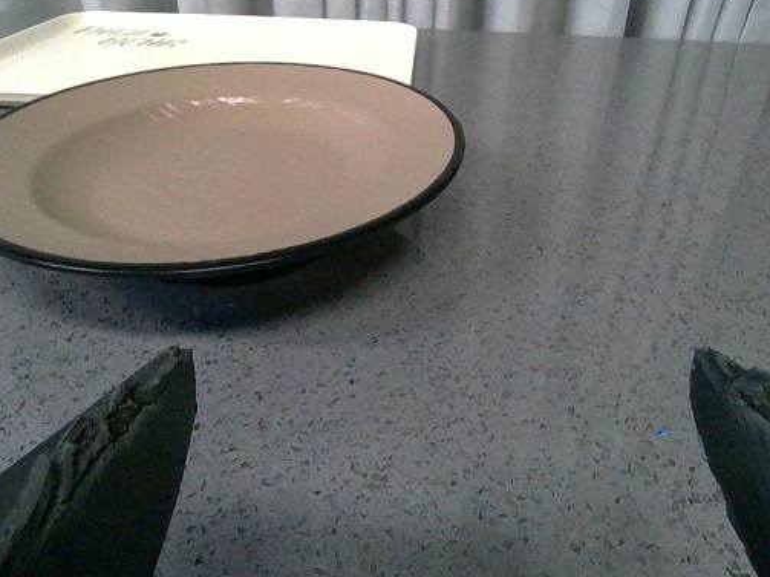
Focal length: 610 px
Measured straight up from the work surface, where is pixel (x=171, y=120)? 3.0 cm
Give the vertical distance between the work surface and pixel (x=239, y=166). 1.9 cm
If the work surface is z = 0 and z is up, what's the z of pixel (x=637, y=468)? 0.0 cm
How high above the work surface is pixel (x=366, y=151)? 2.7 cm
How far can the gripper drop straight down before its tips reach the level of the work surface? 8.4 cm
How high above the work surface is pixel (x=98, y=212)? 1.8 cm
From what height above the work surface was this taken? 15.4 cm
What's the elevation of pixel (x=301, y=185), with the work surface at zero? 1.7 cm
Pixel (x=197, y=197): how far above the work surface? 1.6 cm
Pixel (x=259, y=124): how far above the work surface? 2.6 cm
